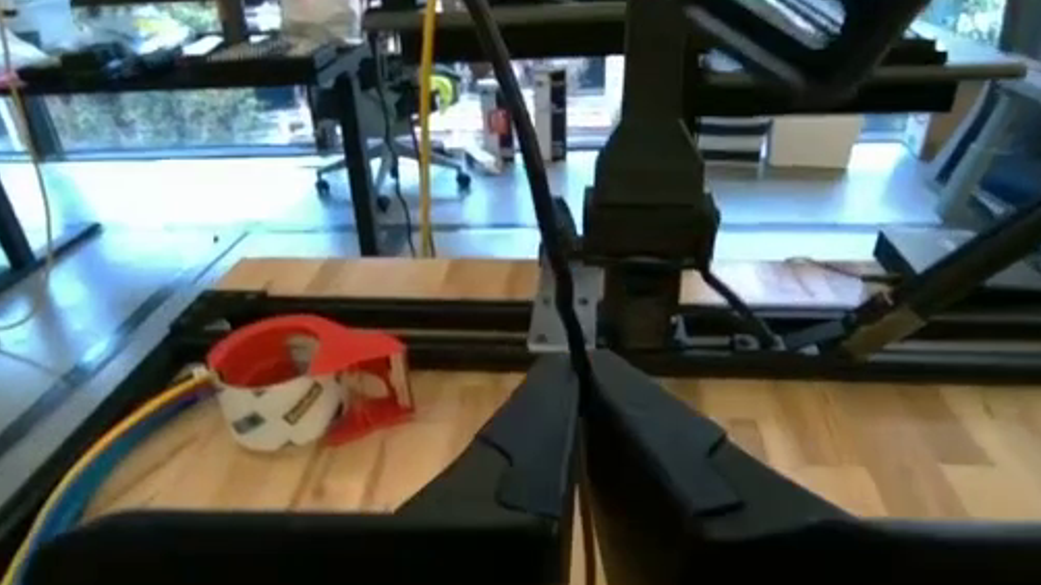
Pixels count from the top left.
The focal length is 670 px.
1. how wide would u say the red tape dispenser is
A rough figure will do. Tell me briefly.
I'd estimate 120 mm.
